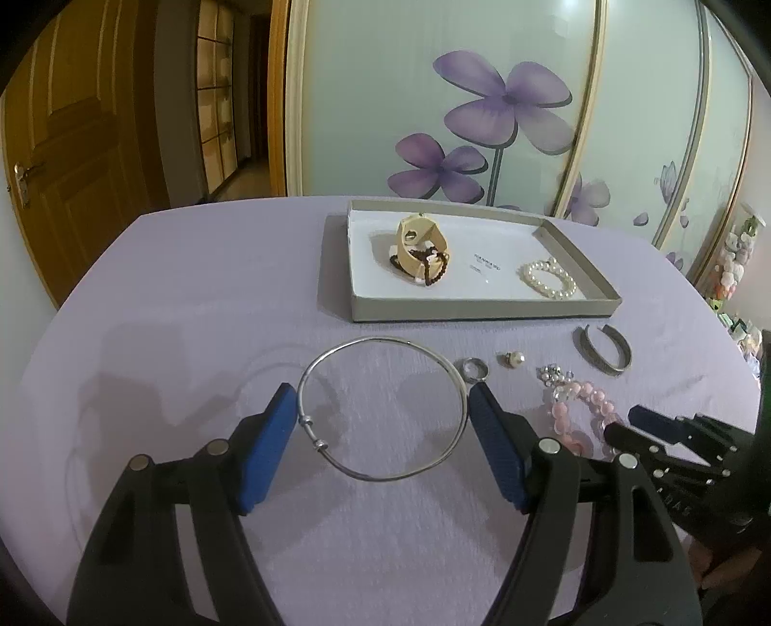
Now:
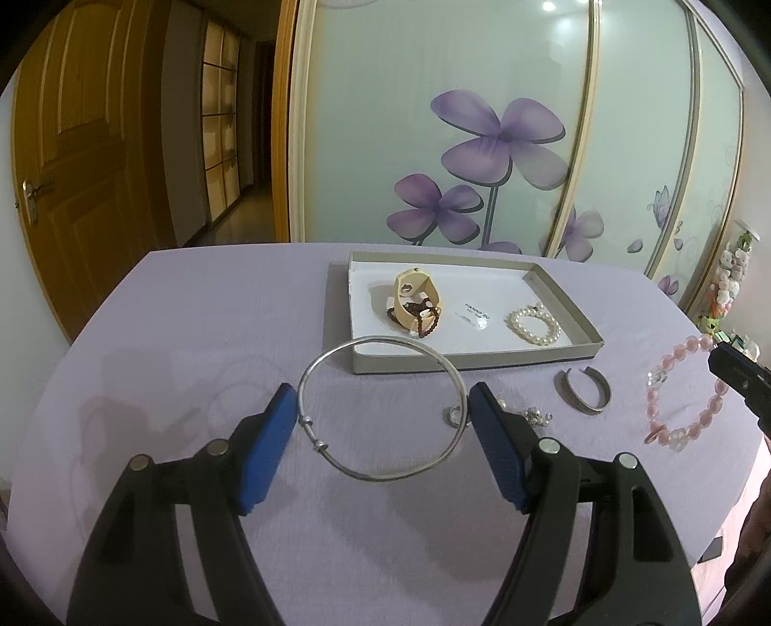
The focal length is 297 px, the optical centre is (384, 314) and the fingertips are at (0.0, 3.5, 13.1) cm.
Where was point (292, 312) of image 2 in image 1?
[286, 261]
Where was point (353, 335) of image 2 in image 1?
[353, 281]
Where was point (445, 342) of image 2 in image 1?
[454, 291]
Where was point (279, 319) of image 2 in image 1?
[272, 269]
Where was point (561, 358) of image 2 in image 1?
[578, 314]
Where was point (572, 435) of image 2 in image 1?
[594, 395]
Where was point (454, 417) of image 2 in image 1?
[468, 371]
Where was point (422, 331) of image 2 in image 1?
[429, 278]
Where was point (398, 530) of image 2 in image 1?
[402, 507]
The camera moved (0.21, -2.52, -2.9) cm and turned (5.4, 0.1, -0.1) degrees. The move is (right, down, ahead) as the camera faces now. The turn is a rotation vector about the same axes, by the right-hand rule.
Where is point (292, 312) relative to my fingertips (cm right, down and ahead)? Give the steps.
Match in image 1: (286, 261)
Lens distortion: too large to triangulate
Depth ≈ 32.0 cm
Right of the camera ≈ -10.3 cm
Down from the camera ≈ -0.2 cm
From the fingertips = (right, down, depth) - fingertips = (-10.3, -0.2, 32.0) - (0.0, 3.5, 13.1) = (-10.3, -3.7, 18.9) cm
Would the fingertips close on that exact spot? no
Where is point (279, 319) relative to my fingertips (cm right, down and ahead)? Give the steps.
Match in image 1: (272, 269)
Lens distortion: too large to triangulate
Depth ≈ 31.0 cm
Right of the camera ≈ -11.5 cm
Down from the camera ≈ 0.5 cm
From the fingertips = (right, down, depth) - fingertips = (-11.5, 0.5, 31.0) - (0.0, 3.5, 13.1) = (-11.5, -3.0, 17.9) cm
Would the fingertips close on that exact spot? no
